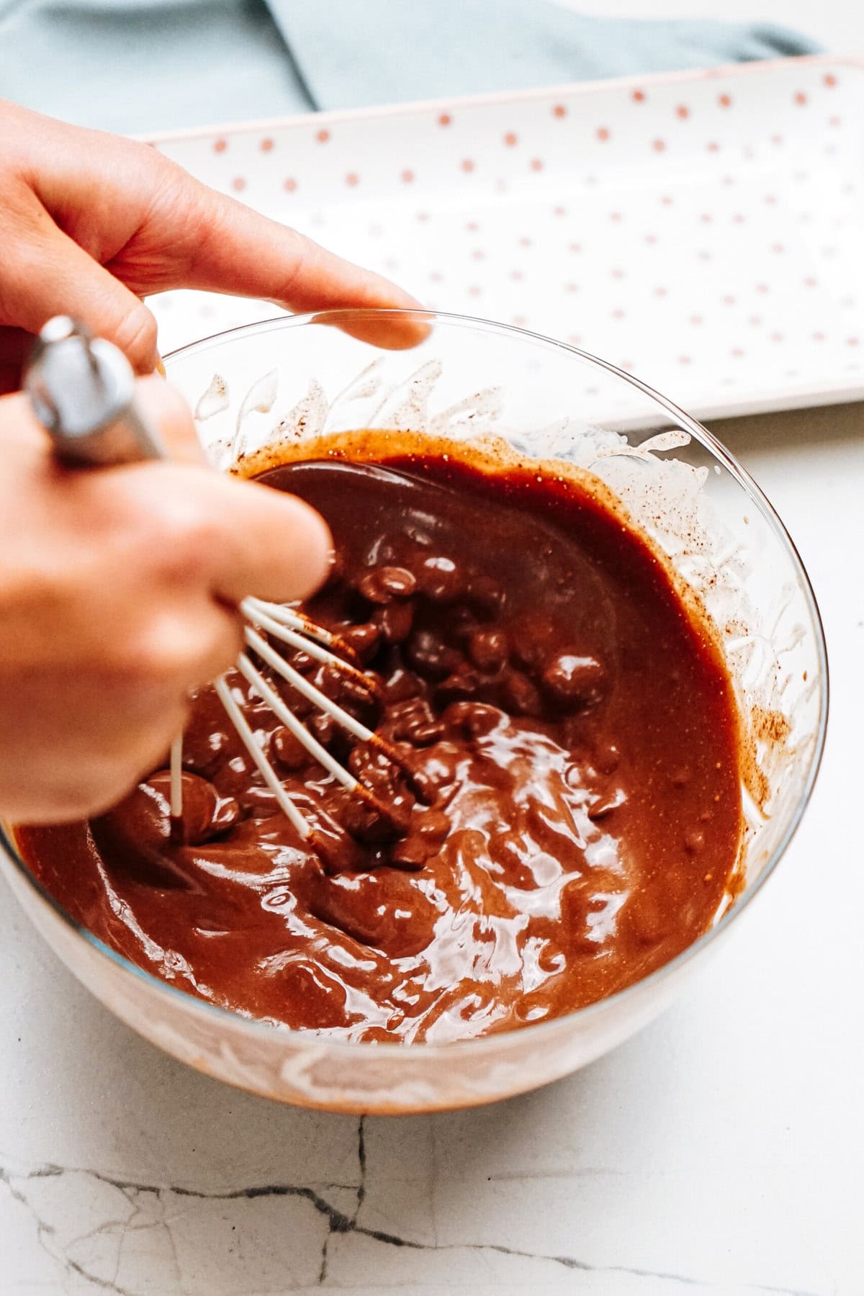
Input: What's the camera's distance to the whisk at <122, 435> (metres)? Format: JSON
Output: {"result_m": 0.416}
